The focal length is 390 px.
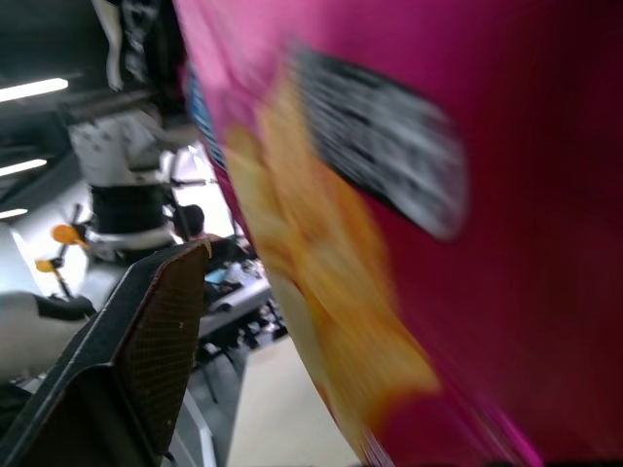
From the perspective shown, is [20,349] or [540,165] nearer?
[540,165]

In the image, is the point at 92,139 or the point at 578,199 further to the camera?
the point at 92,139

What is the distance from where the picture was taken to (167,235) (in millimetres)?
310

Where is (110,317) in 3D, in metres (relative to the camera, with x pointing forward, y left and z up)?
(0.065, 0.034, -0.015)

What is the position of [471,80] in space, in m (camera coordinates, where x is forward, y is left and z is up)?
(0.069, -0.030, 0.028)

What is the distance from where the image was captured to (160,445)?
6.6 centimetres

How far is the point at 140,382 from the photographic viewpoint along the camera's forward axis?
62 millimetres

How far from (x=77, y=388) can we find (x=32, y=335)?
0.268 m

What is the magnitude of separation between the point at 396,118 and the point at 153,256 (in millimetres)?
60

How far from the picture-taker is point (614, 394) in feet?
0.229

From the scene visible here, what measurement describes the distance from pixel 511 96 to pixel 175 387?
0.082 m

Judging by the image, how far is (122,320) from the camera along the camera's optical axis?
0.206ft

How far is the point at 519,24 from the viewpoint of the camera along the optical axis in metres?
0.061

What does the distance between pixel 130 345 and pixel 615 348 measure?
0.084 m

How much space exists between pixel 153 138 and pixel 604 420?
26.2cm

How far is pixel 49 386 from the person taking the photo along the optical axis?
5.6 centimetres

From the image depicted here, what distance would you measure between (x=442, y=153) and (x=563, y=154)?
21 millimetres

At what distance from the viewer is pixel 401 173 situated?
8.5 centimetres

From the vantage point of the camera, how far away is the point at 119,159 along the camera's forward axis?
27.3cm

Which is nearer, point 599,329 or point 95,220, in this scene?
point 599,329

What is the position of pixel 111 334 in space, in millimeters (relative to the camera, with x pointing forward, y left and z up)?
(61, 32, -16)
